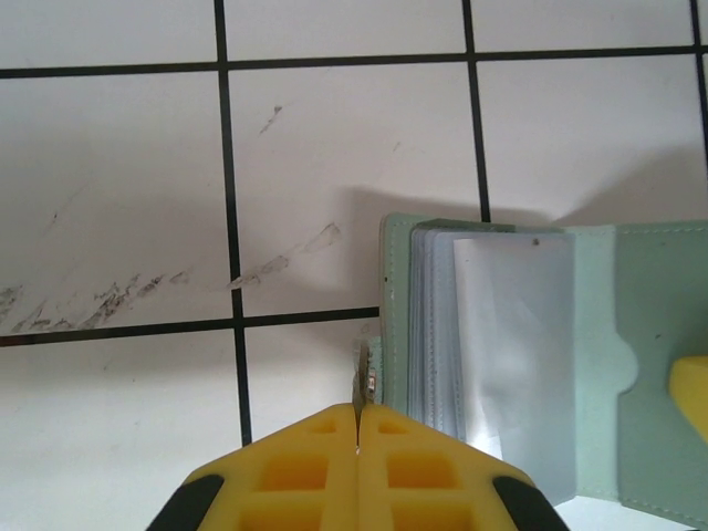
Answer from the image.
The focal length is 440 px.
Q: Farther one, the spot at (249, 259) or the spot at (396, 315)?
A: spot at (249, 259)
Q: Range to the spot at (663, 315) (inches)? Number only.
A: 5.8
Q: How far does the spot at (357, 117) lie from the point of view of this shot (inches)? Number only.
A: 6.8
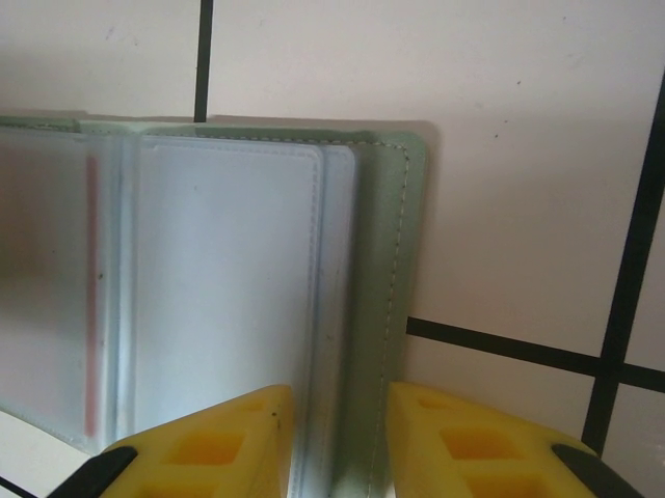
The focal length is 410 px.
Q: Range to the spot at (610, 296) (inches)? Number only.
A: 3.0
Q: How far does the spot at (386, 104) lie from the point of view of this shot (inches)? Number only.
A: 3.4
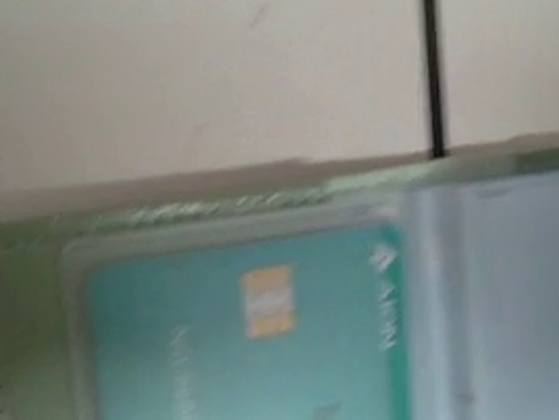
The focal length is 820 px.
Q: Range to the spot at (188, 194) (inches)? Number only.
A: 5.2
Q: How far does the spot at (30, 412) lie from the point of view of this shot (inches)? Number only.
A: 4.8
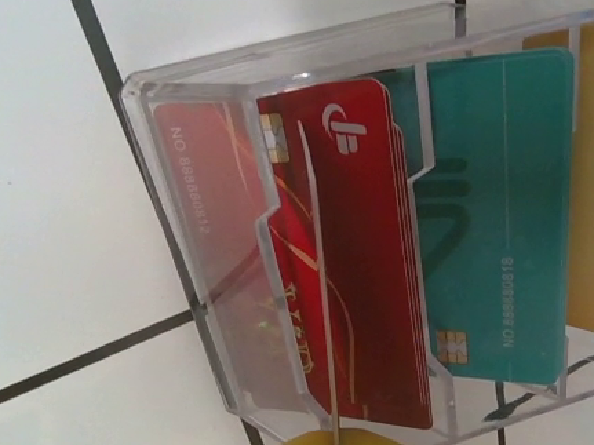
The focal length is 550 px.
Q: Range to the spot at (365, 309) (inches)? Number only.
A: 5.1
Q: How far does the spot at (443, 294) lie from the point of view of this shot (inches)? Number only.
A: 5.5
